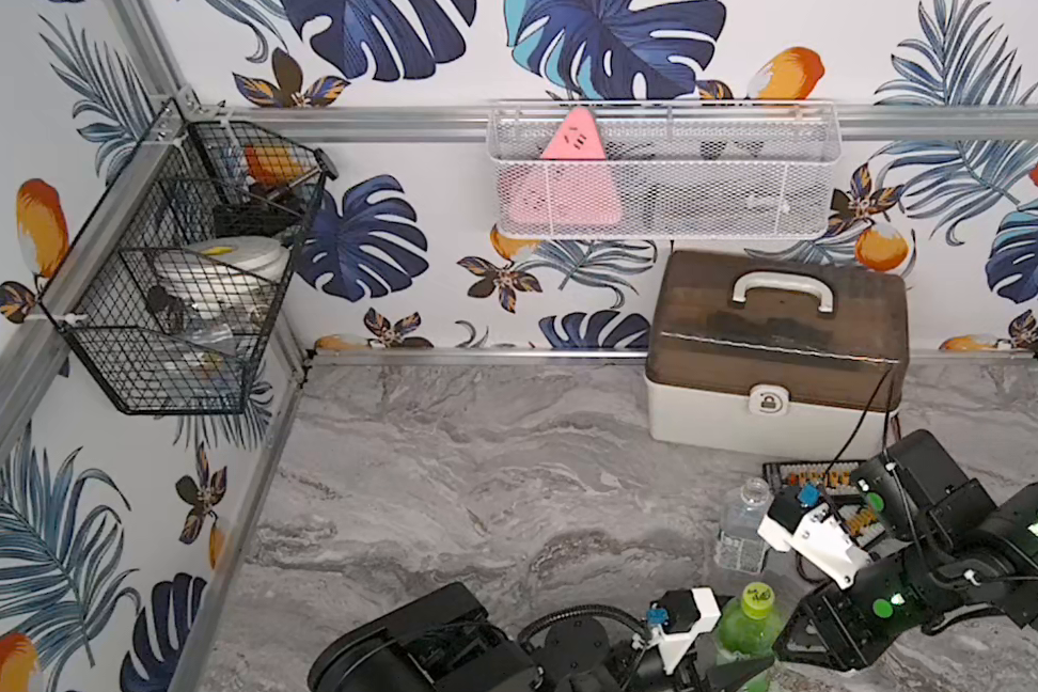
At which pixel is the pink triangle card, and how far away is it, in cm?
(572, 184), 92.0 cm
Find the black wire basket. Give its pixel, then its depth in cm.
(170, 297), 84.1 cm
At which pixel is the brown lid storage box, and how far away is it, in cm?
(744, 354), 96.8 cm
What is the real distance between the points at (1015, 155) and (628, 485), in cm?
65.2
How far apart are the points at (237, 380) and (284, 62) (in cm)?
40.6
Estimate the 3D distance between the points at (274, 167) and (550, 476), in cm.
51.7
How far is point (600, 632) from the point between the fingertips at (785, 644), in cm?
16.4
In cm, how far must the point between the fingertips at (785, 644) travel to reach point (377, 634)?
35.3
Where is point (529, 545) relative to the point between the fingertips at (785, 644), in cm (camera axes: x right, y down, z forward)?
-27.0, -4.7, 32.9
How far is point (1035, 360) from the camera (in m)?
1.266
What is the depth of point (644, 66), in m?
0.917
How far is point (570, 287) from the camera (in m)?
1.192
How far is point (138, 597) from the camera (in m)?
0.895
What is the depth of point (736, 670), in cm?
75.7
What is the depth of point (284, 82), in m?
0.932
